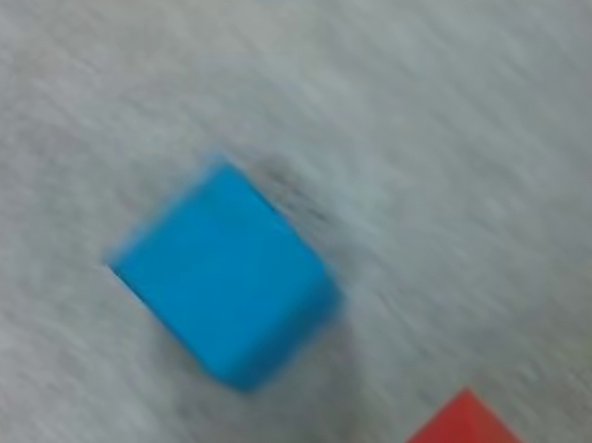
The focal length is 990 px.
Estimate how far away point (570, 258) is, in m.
0.276
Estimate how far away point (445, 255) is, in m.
0.278
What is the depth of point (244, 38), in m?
0.287
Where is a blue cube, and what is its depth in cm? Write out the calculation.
Position in the image: (221, 268)
Edges: (174, 333), (289, 225)
Apparent size = sqrt((289 - 174)^2 + (333 - 225)^2) = 158 px
Physical size ≈ 3.7 cm
Depth = focal length * physical size / apparent size = 990 * 3.7 / 158 = 23.2 cm
